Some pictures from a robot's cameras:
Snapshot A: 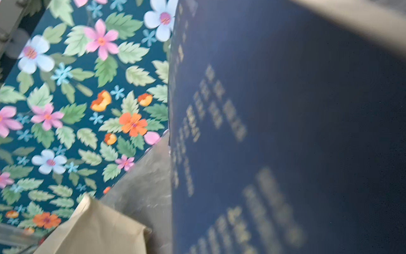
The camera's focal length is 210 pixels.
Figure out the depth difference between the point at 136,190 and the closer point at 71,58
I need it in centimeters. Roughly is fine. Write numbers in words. nine centimetres
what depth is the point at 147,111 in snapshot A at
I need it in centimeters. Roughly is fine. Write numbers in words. fifty-five centimetres
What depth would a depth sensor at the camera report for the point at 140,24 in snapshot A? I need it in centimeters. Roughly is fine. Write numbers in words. forty-four centimetres
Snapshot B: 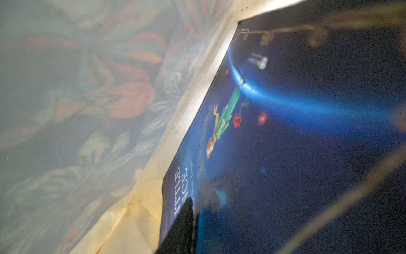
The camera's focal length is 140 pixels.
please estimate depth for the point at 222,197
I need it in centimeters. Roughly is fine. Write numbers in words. nine centimetres
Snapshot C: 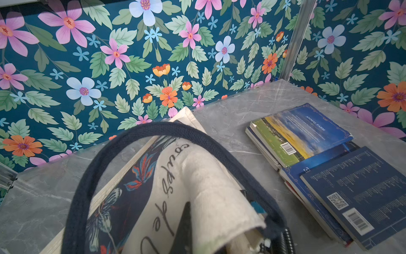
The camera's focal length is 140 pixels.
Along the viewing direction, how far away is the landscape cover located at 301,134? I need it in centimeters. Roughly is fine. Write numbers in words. thirty-eight centimetres
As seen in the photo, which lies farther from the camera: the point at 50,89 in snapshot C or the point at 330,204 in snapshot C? the point at 50,89 in snapshot C
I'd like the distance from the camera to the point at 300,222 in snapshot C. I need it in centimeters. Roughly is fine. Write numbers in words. thirty centimetres
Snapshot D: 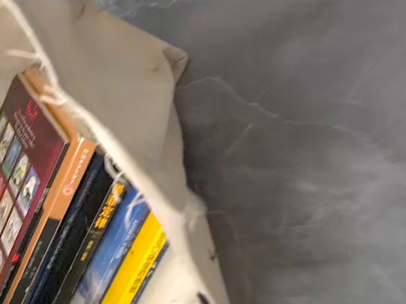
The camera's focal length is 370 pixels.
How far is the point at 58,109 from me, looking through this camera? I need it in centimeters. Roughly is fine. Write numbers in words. twenty-six centimetres
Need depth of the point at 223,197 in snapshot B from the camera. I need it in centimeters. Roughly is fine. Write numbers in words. nine centimetres
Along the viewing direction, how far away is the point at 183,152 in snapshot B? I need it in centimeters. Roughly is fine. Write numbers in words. seventeen centimetres
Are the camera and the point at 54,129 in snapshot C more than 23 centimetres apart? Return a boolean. true
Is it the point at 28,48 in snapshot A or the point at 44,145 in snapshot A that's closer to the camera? the point at 28,48 in snapshot A
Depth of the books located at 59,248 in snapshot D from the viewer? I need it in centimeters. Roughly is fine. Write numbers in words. twenty-seven centimetres
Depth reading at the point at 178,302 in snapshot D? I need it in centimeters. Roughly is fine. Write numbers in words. twenty-seven centimetres
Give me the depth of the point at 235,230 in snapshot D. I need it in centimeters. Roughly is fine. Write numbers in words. twenty-nine centimetres
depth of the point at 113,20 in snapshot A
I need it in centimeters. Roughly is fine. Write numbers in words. forty-three centimetres
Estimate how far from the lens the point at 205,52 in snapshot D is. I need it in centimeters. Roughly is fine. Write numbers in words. thirty-three centimetres
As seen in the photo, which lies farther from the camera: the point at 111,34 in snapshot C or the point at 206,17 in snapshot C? the point at 206,17 in snapshot C
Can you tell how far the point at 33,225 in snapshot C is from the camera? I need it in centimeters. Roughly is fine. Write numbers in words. thirty-five centimetres
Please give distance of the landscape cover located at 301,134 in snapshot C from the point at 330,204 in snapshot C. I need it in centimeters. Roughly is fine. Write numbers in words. sixteen centimetres
